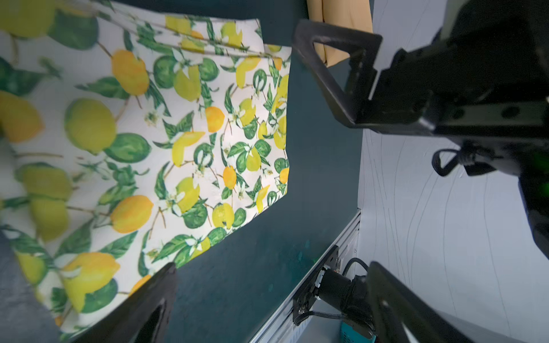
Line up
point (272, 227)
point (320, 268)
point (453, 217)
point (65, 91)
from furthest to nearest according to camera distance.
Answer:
point (453, 217) → point (320, 268) → point (272, 227) → point (65, 91)

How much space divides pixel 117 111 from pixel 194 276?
15.4 cm

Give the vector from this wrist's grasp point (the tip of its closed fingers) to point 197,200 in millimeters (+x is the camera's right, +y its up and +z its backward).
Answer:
(-67, 22, -81)

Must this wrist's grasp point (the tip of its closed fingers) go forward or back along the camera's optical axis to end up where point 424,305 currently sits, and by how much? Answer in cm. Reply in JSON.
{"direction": "back", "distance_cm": 2.6}

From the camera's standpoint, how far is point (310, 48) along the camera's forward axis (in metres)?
0.127

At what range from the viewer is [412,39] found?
17.98 inches

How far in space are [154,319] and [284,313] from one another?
1.083 feet

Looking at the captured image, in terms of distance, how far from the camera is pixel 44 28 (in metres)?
0.097

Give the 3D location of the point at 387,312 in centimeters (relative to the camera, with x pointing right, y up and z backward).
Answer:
(5.0, -5.8, -8.2)

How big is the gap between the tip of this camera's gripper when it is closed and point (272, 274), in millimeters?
227

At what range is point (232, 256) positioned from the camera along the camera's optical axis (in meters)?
0.228

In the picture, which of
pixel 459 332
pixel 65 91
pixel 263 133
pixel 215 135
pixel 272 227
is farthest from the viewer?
pixel 272 227

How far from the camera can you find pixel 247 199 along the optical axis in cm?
22.5

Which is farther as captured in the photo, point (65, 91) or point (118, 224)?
point (118, 224)

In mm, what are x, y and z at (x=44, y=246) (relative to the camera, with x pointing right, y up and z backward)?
(-127, -42, -107)

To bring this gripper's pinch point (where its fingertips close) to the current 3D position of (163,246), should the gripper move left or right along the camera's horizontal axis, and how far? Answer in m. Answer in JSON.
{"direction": "left", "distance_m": 0.087}

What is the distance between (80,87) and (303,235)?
34.0 cm

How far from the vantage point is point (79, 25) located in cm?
10.6

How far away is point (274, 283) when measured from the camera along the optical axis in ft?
1.000

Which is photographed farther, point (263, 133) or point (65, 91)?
point (263, 133)

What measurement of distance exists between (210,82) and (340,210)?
42.8 cm

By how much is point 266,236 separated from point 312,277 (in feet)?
0.653

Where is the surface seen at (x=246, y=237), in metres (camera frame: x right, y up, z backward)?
(-0.032, -0.083, -0.240)

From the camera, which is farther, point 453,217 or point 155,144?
point 453,217

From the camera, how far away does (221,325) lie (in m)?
0.230

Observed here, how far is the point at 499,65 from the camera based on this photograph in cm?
9.7

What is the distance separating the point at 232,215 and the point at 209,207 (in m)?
0.032
